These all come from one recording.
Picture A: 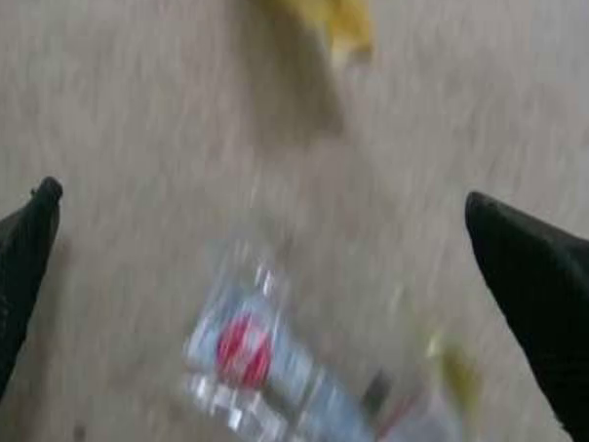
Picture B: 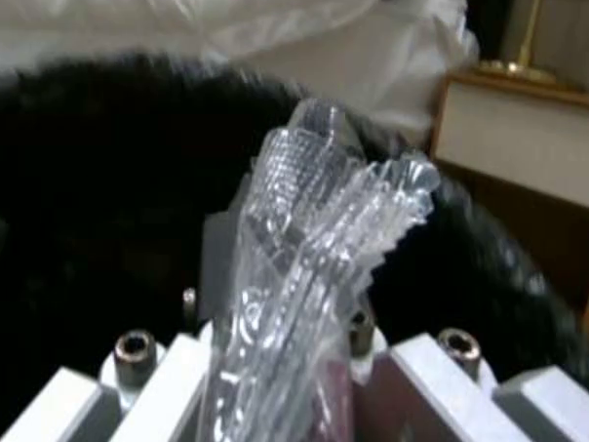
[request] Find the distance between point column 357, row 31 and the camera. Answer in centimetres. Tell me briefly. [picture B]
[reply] Approximately 95.4 centimetres.
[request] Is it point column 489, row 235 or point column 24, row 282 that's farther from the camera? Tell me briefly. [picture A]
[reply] Point column 489, row 235, I'd say.
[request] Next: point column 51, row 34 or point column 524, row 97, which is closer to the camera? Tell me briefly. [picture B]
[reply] The nearer one is point column 51, row 34.
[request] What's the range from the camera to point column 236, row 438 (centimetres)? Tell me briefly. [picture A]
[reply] 14.4 centimetres.
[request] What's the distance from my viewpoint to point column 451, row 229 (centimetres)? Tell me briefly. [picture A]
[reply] Estimated at 21.2 centimetres.
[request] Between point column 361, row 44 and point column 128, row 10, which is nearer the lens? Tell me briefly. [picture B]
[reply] Point column 128, row 10, I think.
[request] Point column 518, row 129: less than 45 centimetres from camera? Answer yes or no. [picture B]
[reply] no
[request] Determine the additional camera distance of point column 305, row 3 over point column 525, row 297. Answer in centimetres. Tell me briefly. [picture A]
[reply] 6.5 centimetres behind.
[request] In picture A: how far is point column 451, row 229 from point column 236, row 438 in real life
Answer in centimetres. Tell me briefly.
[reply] roughly 11.7 centimetres
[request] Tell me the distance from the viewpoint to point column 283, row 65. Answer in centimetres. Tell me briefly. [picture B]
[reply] Looks like 81.5 centimetres.
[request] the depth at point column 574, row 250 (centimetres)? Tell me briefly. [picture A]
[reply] 10.1 centimetres.
